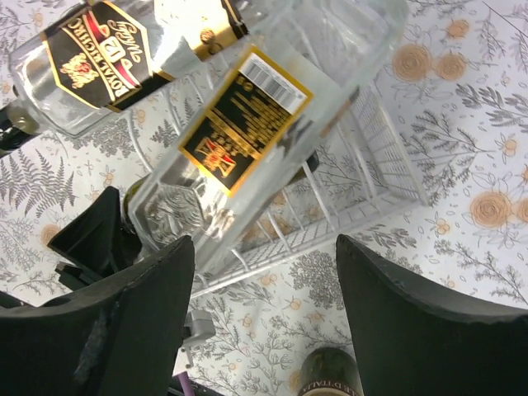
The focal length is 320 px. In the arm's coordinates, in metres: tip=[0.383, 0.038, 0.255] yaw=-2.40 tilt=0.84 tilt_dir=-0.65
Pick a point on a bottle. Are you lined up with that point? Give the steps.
Bottle: pixel (328, 371)
Where the gripper would land if lowered straight down: (305, 208)
Error right in the picture ≈ 0.029 m
Error up in the picture ≈ -0.171 m
Picture right, in the arm's axes = (cos(yaw), sin(yaw)) = (cos(-2.40), sin(-2.40)) = (-0.737, -0.675)
Picture up, in the arm's axes = (-sin(yaw), cos(yaw)) = (0.675, -0.737)
Move = error right × picture right + error up × picture up = 0.029 × (-0.737, -0.675) + (-0.171) × (0.675, -0.737) = (-0.137, 0.106) m
Target = tip + move = (0.383, 0.038) + (-0.137, 0.106) = (0.246, 0.144) m
Length of the move = √((-0.137)² + 0.106²) = 0.173 m
Lined up (within 0.02 m)? 0.173 ≥ 0.02, so no
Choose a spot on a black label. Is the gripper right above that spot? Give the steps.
Black label: pixel (97, 49)
Where the gripper would land if lowered straight down: (305, 208)
Error right in the picture ≈ -0.113 m
Error up in the picture ≈ 0.115 m
Picture right, in the arm's axes = (cos(yaw), sin(yaw)) = (cos(-2.40), sin(-2.40)) = (-0.737, -0.675)
Picture up, in the arm's axes = (-sin(yaw), cos(yaw)) = (0.675, -0.737)
Move = error right × picture right + error up × picture up = -0.113 × (-0.737, -0.675) + 0.115 × (0.675, -0.737) = (0.161, -0.008) m
Target = tip + move = (0.383, 0.038) + (0.161, -0.008) = (0.544, 0.030) m
Length of the move = √(0.161² + (-0.008)²) = 0.161 m
Lined up (within 0.02 m)? 0.161 ≥ 0.02, so no
